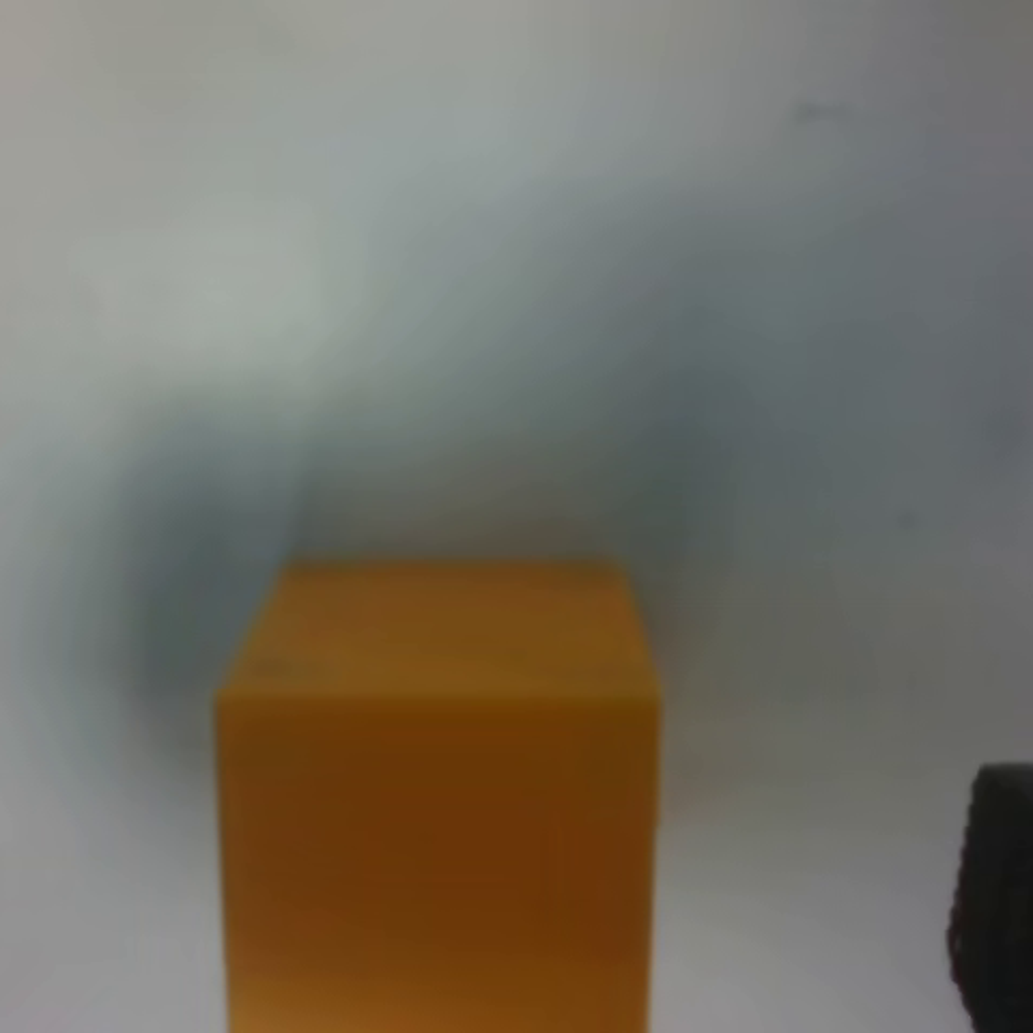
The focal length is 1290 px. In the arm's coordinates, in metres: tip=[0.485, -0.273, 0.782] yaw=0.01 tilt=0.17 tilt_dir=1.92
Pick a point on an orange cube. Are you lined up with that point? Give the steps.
Orange cube: at (437, 797)
Spot straight below the gripper: (439, 857)
Error right in the picture ~ 0.000 m
Error up in the picture ~ 0.007 m
Picture right, in the arm's axes = (cos(yaw), sin(yaw)) = (cos(0.01), sin(0.01)) = (1.000, 0.010)
Picture up, in the arm's axes = (-sin(yaw), cos(yaw)) = (-0.010, 1.000)
Move = error right * picture right + error up * picture up = 0.000 * (1.000, 0.010) + 0.007 * (-0.010, 1.000) = (0.000, 0.007) m
Target = tip + move = (0.485, -0.273) + (0.000, 0.007) = (0.485, -0.266) m
Length of the move = sqrt(0.000**2 + 0.007**2) = 0.007 m
Lined up (within 0.02 m)? 0.007 < 0.02, so yes
